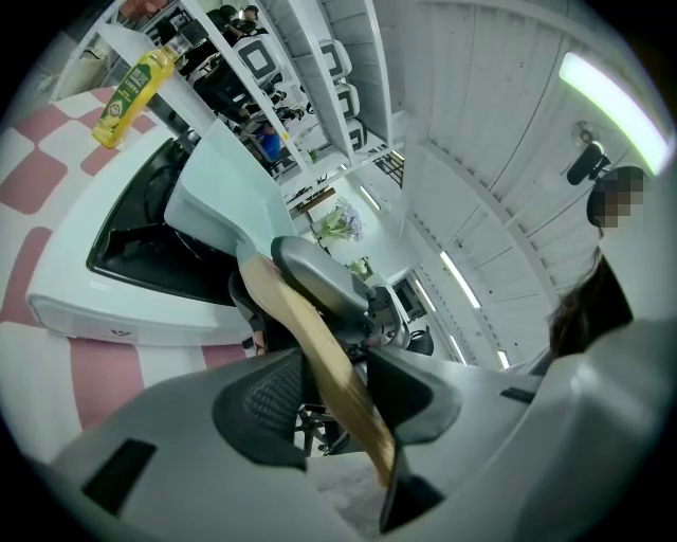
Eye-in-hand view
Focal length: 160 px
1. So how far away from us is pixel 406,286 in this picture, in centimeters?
497.9 cm
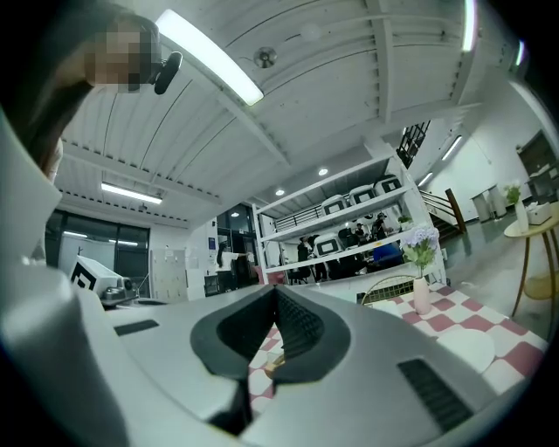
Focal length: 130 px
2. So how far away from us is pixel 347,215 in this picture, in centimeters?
137.8 cm
